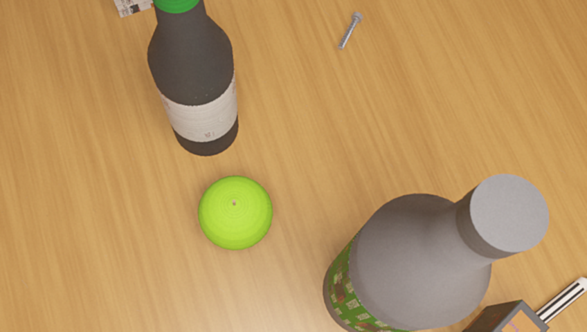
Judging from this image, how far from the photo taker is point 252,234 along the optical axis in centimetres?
46.7

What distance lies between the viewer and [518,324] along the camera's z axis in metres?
0.431

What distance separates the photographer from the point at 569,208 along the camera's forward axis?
538 mm

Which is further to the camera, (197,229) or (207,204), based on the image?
(197,229)

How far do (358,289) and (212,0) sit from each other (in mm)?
358

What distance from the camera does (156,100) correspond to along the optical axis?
21.50 inches

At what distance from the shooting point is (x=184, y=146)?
1.715 feet

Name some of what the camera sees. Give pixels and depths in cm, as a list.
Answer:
- bottle (431,256): 27.0 cm
- bolt (355,20): 57.5 cm

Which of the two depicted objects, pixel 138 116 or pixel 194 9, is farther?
pixel 138 116

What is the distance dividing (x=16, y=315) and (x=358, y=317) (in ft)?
0.939

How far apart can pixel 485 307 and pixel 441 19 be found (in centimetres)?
28.5

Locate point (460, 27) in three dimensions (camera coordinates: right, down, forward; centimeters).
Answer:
(16.9, -14.0, 59.0)

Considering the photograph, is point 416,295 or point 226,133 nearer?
point 416,295

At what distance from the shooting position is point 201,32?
1.197 ft

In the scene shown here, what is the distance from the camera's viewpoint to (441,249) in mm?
255

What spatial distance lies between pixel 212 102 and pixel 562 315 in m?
0.352

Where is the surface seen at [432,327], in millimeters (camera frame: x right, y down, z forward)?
(75, 87, 315)

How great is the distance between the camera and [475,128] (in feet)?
1.828
